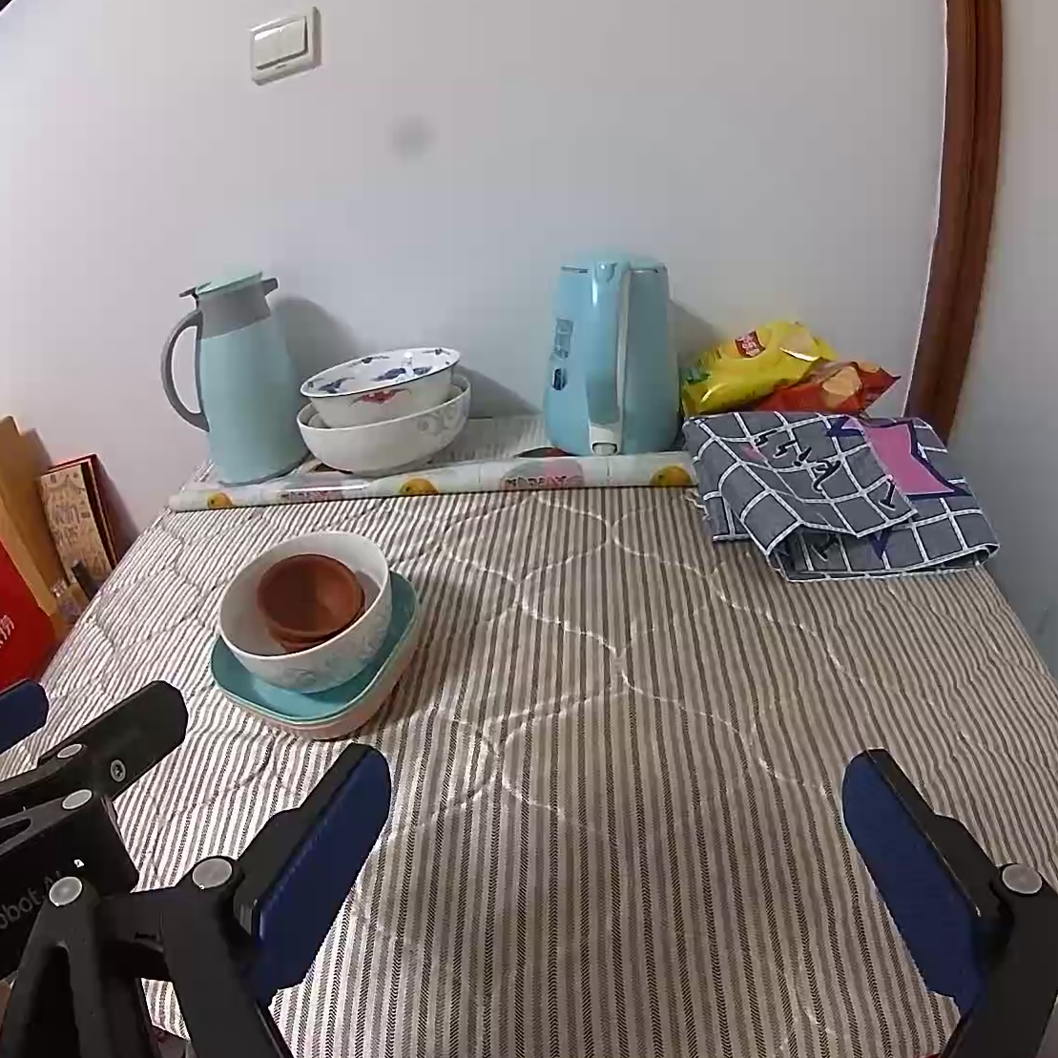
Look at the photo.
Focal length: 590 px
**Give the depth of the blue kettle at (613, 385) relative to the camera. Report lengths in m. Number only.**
0.494

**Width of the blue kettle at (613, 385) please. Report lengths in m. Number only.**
0.120

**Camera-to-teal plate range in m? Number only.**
0.345

